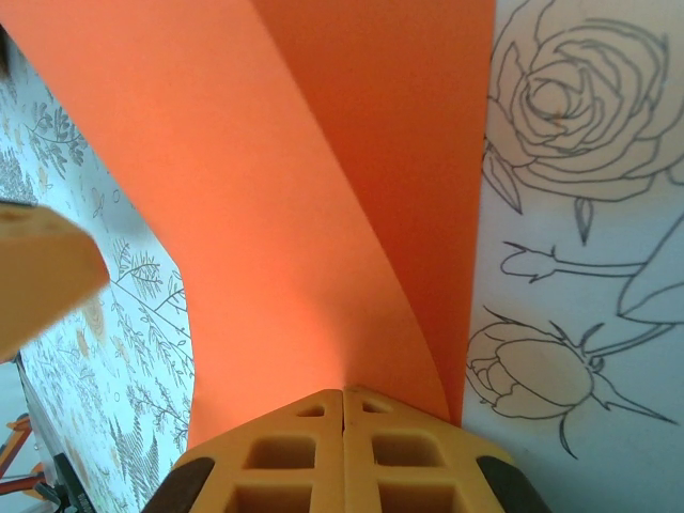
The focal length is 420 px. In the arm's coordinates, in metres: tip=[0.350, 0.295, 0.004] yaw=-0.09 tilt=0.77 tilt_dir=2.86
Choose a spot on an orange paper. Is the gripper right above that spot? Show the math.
Orange paper: pixel (293, 143)
Spot straight below the gripper: (349, 406)
Error right in the image ≈ -0.012 m
Error up in the image ≈ 0.056 m
Image right, in the arm's axes = (cos(yaw), sin(yaw)) = (cos(-0.09), sin(-0.09)) = (0.996, -0.090)
Image up, in the arm's axes = (-sin(yaw), cos(yaw)) = (0.090, 0.996)
Move = error right × image right + error up × image up = -0.012 × (0.996, -0.090) + 0.056 × (0.090, 0.996) = (-0.007, 0.057) m
Goal = tip + move = (0.350, 0.295) + (-0.007, 0.057) = (0.343, 0.352) m
Length of the move = √((-0.007)² + 0.057²) = 0.057 m
Lined up (within 0.02 m)? 0.057 ≥ 0.02, so no
